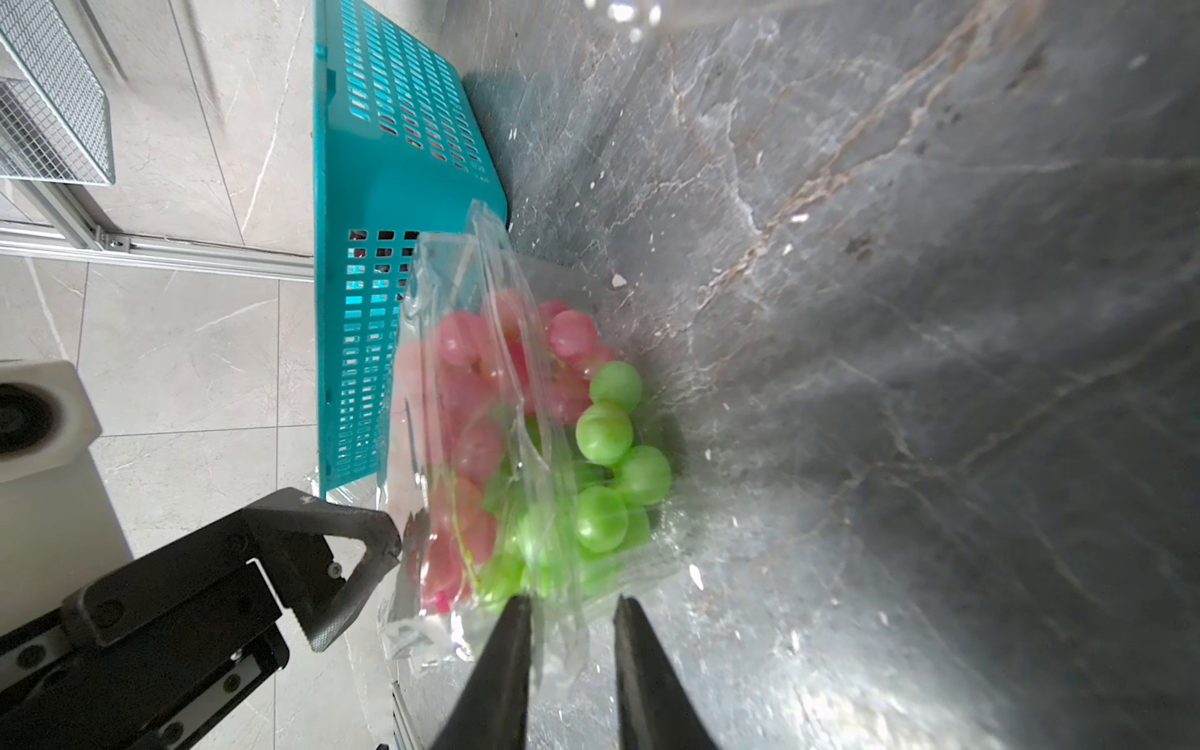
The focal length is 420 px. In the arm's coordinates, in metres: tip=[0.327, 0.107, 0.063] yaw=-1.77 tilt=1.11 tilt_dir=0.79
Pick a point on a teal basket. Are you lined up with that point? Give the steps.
Teal basket: at (402, 162)
Where the gripper would land, going straight down: (743, 566)
Error right in the picture ≈ -0.136 m
Error up in the picture ≈ 0.155 m
Picture right, in the arm's axes = (cos(yaw), sin(yaw)) = (cos(-1.77), sin(-1.77)) = (-0.198, -0.980)
Picture up, in the arm's axes = (-sin(yaw), cos(yaw)) = (0.980, -0.198)
Move = error right × picture right + error up × picture up = -0.136 × (-0.198, -0.980) + 0.155 × (0.980, -0.198) = (0.179, 0.103) m
Goal = tip + move = (0.327, 0.107) + (0.179, 0.103) = (0.506, 0.210) m
Length of the move = √(0.179² + 0.103²) = 0.207 m
Lined up (within 0.02 m)? 0.207 ≥ 0.02, so no
